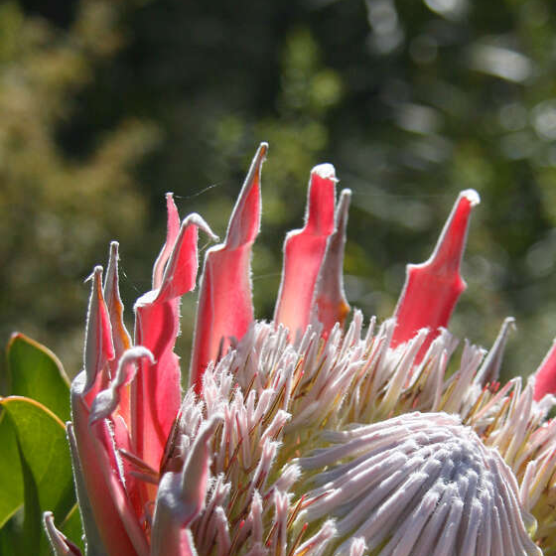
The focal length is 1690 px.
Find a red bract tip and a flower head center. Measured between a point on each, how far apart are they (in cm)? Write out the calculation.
Red bract tip: at (228, 279), depth ≈ 41.3 cm
Flower head center: at (416, 498), depth ≈ 41.1 cm
Difference in the image plane ≈ 7.1 cm
Depth difference = 41.3 - 41.1 = 0.2 cm
Straight-line distance = √(difference in the image plane² + depth difference²) = √(7.1² + 0.2²) = 7.1 cm
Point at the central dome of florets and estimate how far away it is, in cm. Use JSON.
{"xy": [399, 486], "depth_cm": 41.2}
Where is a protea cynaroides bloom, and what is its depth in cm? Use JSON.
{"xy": [390, 541], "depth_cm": 40.6}
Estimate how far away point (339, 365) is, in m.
0.44
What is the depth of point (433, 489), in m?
0.41
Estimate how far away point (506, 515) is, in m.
0.42
